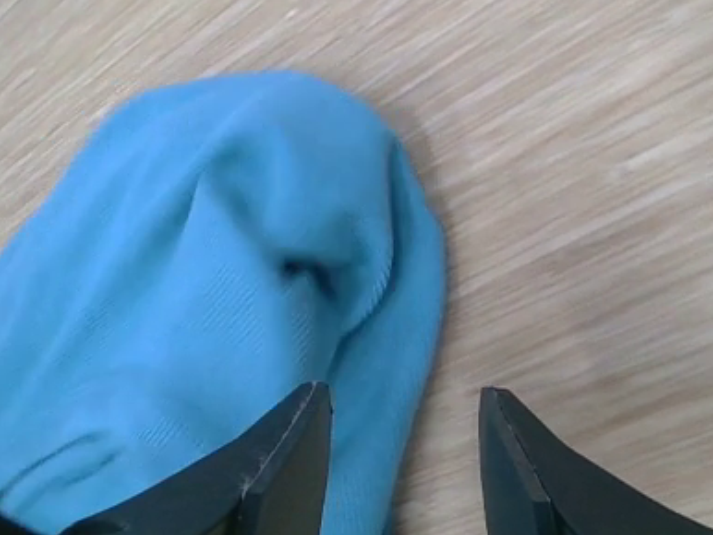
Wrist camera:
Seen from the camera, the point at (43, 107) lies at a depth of 34.2cm.
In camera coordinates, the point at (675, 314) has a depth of 18.0cm.
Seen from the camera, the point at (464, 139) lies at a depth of 22.2cm.
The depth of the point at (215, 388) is 21.3cm.
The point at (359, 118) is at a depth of 22.2cm.
